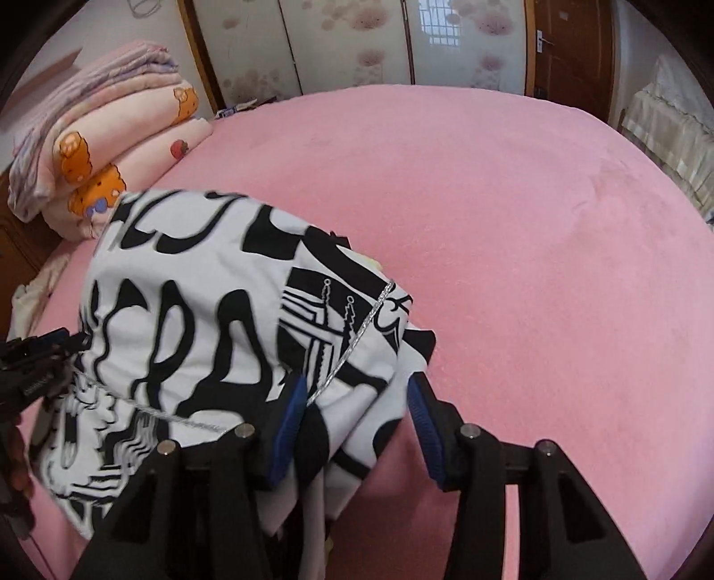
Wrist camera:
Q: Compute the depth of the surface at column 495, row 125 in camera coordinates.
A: 44 centimetres
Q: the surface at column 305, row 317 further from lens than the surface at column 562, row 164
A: no
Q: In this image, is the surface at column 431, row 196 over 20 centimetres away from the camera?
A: yes
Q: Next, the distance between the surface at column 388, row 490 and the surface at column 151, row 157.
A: 95 centimetres
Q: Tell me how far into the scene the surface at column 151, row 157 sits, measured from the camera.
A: 56 centimetres
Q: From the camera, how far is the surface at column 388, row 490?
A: 13 centimetres
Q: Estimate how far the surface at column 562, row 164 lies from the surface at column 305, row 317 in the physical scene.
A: 50 centimetres
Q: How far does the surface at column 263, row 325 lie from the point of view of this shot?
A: 12 centimetres
